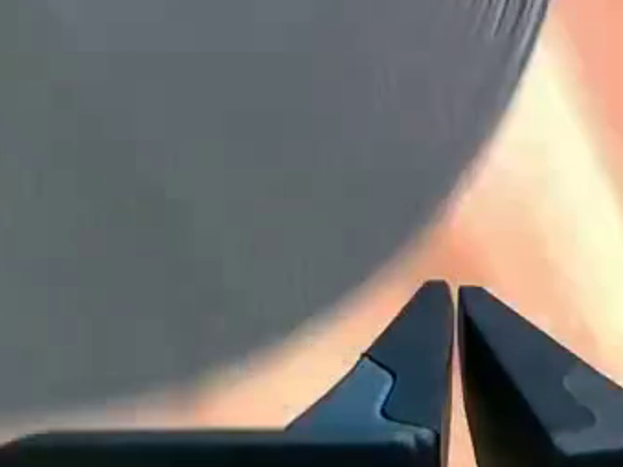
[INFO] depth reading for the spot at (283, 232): 213 mm
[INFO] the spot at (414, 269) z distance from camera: 220 mm
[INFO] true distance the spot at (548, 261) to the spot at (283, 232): 101 mm
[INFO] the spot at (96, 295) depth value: 221 mm
